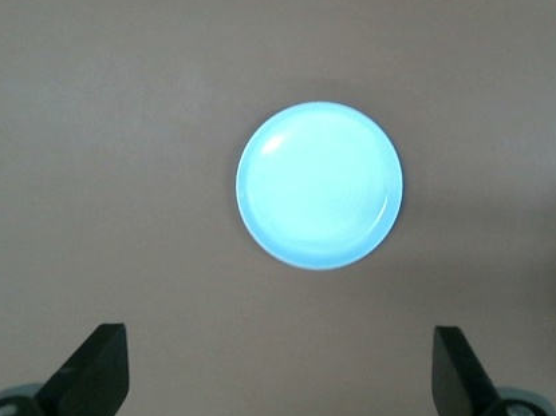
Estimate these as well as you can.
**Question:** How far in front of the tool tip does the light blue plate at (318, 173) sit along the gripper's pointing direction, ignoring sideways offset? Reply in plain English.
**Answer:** To be level with the light blue plate at (318, 173), the gripper must still advance 0.430 metres.

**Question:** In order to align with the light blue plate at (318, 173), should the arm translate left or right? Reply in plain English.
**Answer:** The lateral correction needed for the light blue plate at (318, 173) is to the right.

